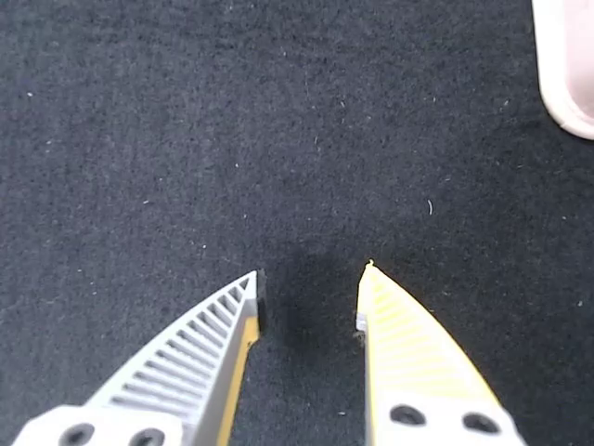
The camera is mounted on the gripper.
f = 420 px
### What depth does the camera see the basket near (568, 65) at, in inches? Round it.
about 6 inches

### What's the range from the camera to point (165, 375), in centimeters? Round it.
about 9 centimeters

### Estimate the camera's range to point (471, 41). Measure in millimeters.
about 150 millimeters

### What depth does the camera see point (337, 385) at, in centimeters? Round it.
about 14 centimeters

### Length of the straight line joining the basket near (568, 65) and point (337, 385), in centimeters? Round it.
about 13 centimeters

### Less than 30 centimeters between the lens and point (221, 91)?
yes

